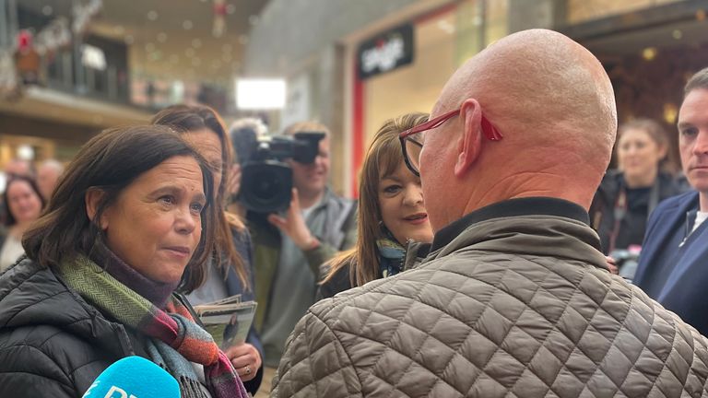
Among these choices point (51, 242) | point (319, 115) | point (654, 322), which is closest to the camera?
point (654, 322)

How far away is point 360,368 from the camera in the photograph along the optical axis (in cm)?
73

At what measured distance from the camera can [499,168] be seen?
87 cm

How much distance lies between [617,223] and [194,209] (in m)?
2.64

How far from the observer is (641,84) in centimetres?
661

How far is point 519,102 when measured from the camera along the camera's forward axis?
2.77 feet

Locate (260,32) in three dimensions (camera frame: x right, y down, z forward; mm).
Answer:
(-2335, -4152, 14984)

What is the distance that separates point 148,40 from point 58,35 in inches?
381

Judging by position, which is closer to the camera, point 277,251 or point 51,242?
point 51,242

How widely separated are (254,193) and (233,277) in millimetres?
515

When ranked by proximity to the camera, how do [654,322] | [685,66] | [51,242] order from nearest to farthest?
[654,322], [51,242], [685,66]

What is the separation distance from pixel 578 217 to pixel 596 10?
5.33 metres

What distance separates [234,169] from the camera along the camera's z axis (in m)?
2.39

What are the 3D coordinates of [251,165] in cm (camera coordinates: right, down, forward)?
(-40, -13, 235)

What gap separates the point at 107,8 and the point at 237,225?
53.9 feet

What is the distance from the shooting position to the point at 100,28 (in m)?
19.1

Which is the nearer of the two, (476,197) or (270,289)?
(476,197)

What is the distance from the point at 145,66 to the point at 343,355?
86.0 feet

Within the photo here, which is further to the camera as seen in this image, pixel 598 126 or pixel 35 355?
pixel 35 355

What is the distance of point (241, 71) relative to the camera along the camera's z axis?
24375mm

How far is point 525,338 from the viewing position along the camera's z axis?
0.75 m

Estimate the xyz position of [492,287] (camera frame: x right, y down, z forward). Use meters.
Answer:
(0.18, 0.12, 0.78)

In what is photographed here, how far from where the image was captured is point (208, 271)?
6.01 ft
